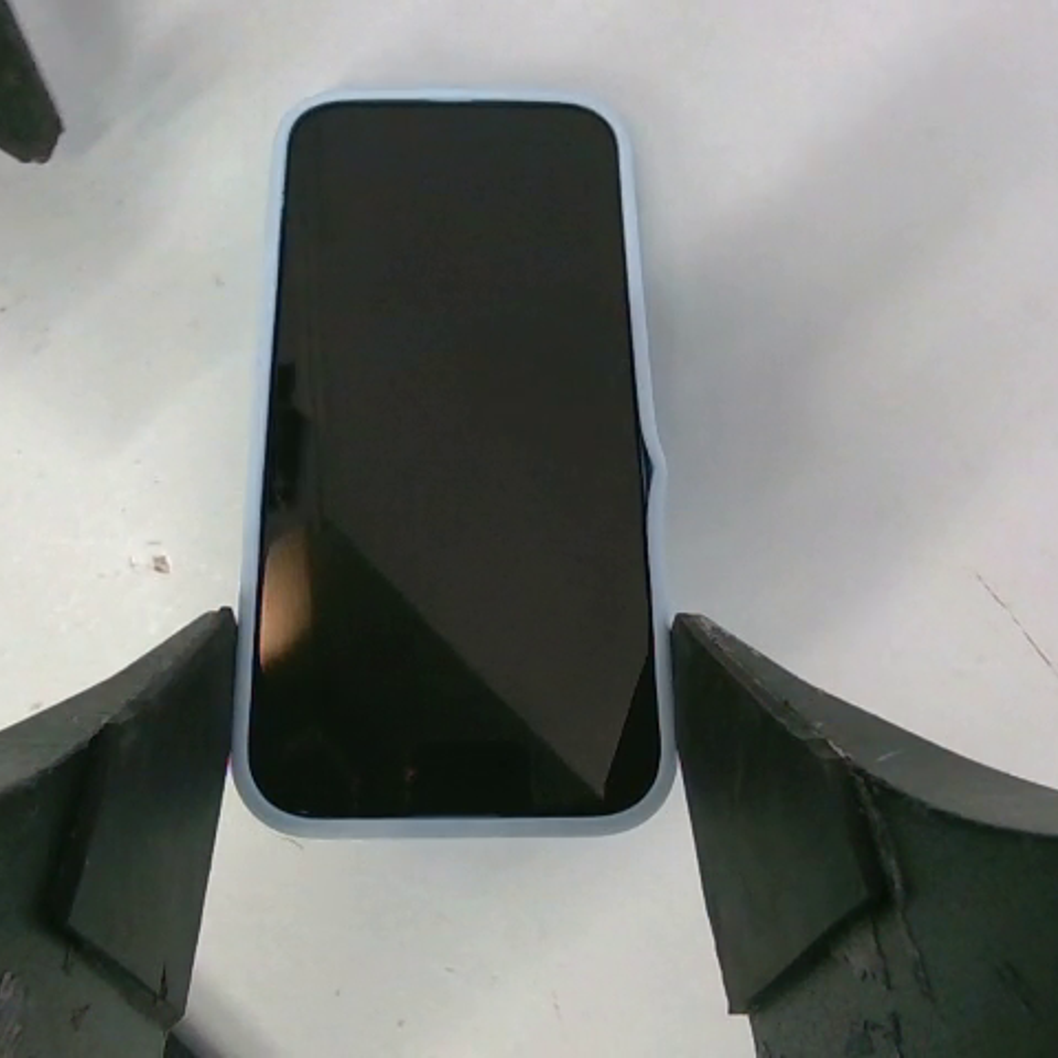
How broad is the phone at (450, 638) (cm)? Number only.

7.6

